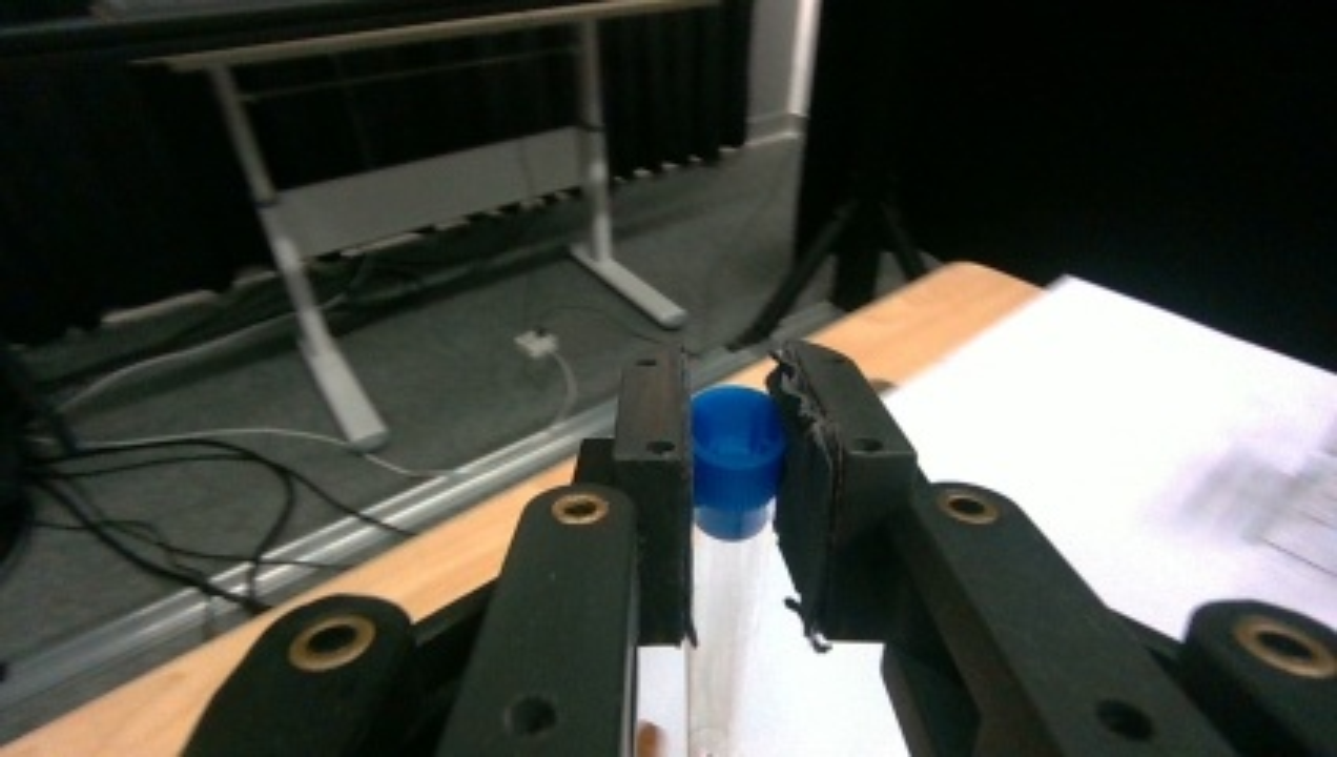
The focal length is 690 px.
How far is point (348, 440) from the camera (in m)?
1.337
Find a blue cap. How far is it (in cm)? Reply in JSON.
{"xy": [736, 417], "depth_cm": 9.9}
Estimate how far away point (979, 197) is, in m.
1.254
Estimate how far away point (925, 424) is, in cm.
43.9
